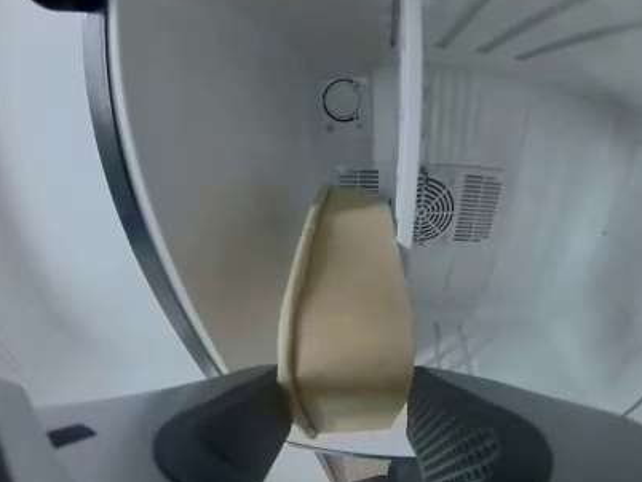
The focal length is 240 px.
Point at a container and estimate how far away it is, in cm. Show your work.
Pixel: (345, 318)
Edge pixels: (281, 312), (411, 312)
Size in the image = 411 - 281 = 130 px
Actual size ≈ 5.2 cm
Depth = focal length × actual size / size in the image = 240 × 5.2 / 130 = 9.6 cm
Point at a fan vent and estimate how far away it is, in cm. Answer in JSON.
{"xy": [449, 205], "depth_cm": 28.3}
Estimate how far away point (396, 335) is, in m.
0.090
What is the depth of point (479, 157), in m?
0.247
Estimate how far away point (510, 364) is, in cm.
28.4
